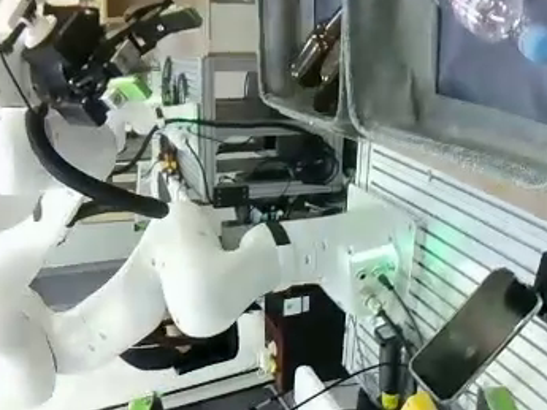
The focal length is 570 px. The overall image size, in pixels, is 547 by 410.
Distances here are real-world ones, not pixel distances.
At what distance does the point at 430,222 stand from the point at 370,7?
406 millimetres

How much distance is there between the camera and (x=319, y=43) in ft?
2.481

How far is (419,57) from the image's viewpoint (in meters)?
0.574

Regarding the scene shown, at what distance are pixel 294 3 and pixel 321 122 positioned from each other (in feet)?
0.846

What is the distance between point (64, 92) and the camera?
0.507m

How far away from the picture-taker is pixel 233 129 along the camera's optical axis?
2.342 meters

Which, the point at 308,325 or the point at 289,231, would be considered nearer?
the point at 289,231

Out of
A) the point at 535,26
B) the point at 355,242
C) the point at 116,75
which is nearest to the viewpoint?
the point at 535,26

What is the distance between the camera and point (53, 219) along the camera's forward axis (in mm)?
747

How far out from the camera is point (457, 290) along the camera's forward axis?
0.805 meters

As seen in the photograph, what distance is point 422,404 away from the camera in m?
0.810

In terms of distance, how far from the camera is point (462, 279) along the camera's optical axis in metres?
0.794

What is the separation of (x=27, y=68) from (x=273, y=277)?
504mm

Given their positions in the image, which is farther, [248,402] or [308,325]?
[248,402]

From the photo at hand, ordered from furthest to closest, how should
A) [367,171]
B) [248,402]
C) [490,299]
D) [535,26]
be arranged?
[248,402] → [367,171] → [490,299] → [535,26]

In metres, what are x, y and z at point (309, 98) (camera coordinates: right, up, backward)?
(0.055, 0.166, -0.883)

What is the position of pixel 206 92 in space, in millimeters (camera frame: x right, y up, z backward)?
(-256, 432, -2166)

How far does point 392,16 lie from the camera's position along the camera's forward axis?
56.7 cm

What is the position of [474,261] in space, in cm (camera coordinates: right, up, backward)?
(27.9, -7.7, -76.1)

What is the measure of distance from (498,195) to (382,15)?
0.217 meters

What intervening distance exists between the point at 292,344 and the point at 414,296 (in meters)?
1.419

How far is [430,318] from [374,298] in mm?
100

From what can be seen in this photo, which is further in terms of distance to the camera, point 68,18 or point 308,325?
point 308,325
